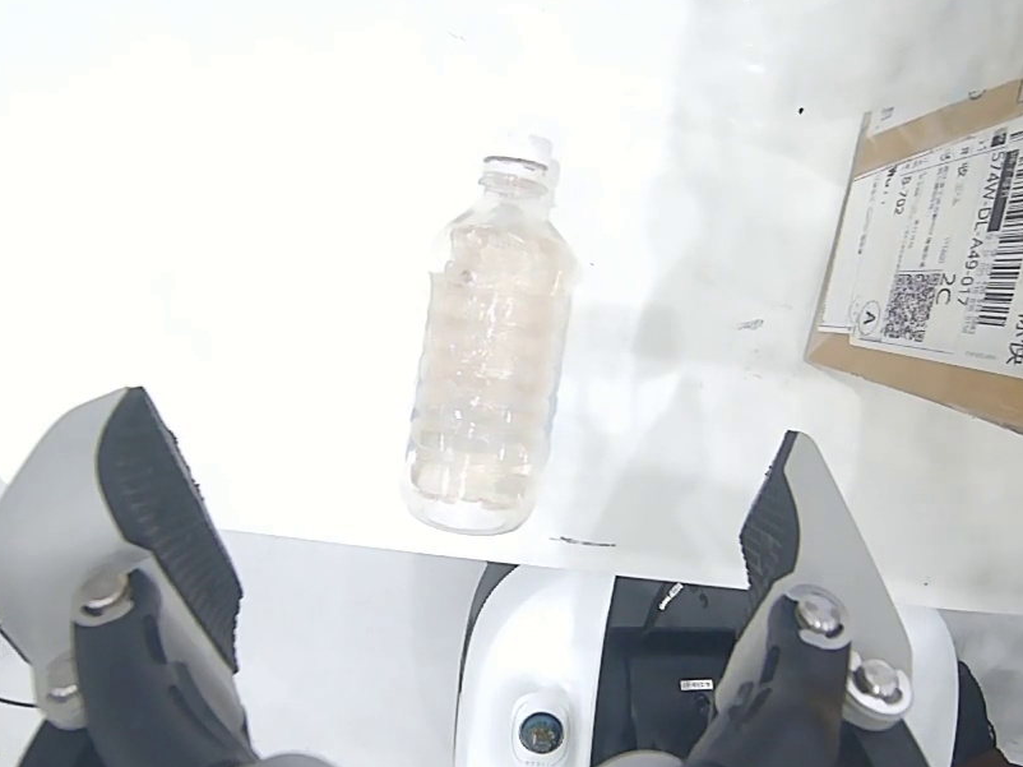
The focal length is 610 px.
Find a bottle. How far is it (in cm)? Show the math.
Pixel: (500, 268)
Opposite edges: (427, 324), (563, 343)
Size in pixels = √((563 − 427)² + (343 − 324)²) = 137 px
True size ≈ 6.4 cm
Depth = focal length × true size / size in pixels = 610 × 6.4 / 137 = 28.5 cm
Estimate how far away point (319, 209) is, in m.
0.31
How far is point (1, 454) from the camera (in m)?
0.35
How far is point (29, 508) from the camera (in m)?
0.09
